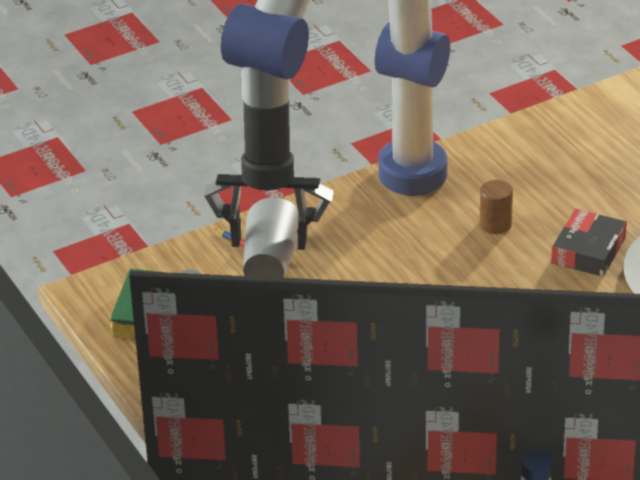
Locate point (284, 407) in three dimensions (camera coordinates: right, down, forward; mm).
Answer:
(-37, 173, 2538)

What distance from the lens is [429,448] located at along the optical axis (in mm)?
2554

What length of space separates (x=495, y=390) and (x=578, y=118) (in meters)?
0.920

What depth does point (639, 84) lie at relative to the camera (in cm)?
339.6

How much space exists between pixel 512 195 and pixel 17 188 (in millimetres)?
1458

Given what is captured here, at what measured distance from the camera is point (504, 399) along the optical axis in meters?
2.500

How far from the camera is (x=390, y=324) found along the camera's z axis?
245.1cm

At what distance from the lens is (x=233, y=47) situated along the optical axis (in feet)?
8.866

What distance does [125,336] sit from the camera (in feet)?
9.858

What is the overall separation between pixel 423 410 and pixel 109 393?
1.880ft

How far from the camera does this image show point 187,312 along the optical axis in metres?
2.469

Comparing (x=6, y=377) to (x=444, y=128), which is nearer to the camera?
(x=6, y=377)

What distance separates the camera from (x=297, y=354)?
8.168 ft

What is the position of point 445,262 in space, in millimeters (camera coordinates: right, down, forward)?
(159, 29, 3107)

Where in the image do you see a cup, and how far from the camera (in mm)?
[270,238], 2820 mm

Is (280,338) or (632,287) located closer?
(280,338)

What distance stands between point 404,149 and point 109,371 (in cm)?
51.0

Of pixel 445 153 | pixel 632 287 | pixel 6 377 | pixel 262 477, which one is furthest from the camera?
pixel 445 153
